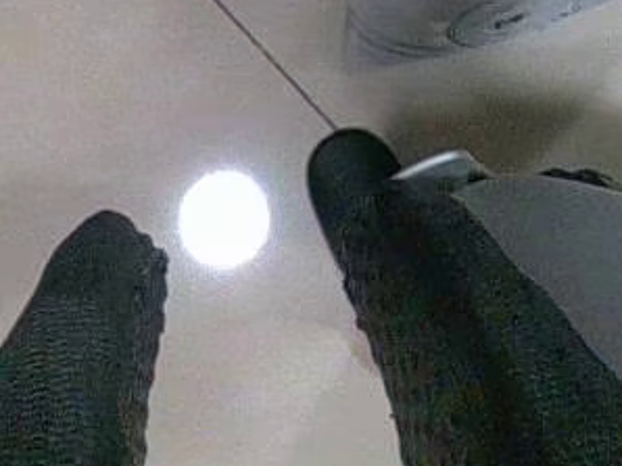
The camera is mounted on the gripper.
[INFO] sensor-to-spot at [174, 40] distance: 60.5 centimetres
[INFO] sensor-to-spot at [378, 339] distance: 9.7 centimetres
[INFO] sensor-to-spot at [159, 101] distance: 60.9 centimetres
[INFO] sensor-to-spot at [418, 19] distance: 52.6 centimetres
[INFO] sensor-to-spot at [370, 324] distance: 10.1 centimetres
[INFO] sensor-to-spot at [117, 291] distance: 7.9 centimetres
